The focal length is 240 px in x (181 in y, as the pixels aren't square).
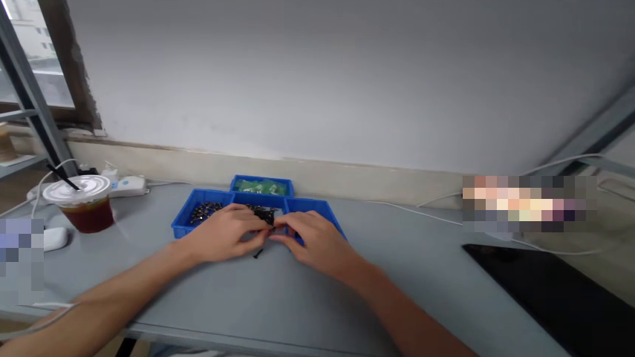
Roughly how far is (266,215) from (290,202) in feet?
0.233

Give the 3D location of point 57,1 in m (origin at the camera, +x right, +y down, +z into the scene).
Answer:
(-0.453, -0.423, 0.272)

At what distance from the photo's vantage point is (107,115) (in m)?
0.427

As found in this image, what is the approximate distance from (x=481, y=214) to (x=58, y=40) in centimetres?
103.5

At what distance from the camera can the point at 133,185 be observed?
0.466 metres

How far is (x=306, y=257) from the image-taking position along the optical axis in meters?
0.358

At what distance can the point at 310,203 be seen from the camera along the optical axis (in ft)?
1.790

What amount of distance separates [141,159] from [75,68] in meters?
0.305

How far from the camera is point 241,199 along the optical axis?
514 millimetres

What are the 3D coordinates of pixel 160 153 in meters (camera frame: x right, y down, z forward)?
(-0.387, -0.081, 0.503)

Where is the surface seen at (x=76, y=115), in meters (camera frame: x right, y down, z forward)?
(-0.575, -0.200, 0.415)

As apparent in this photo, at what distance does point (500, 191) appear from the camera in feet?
2.208

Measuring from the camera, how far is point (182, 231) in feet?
1.240

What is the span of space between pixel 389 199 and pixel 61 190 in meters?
0.720

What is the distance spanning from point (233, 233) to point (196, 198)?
0.743 ft

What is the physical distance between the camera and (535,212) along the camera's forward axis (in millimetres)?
666

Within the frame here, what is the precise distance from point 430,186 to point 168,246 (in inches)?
24.28

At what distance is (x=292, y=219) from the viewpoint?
0.352 meters
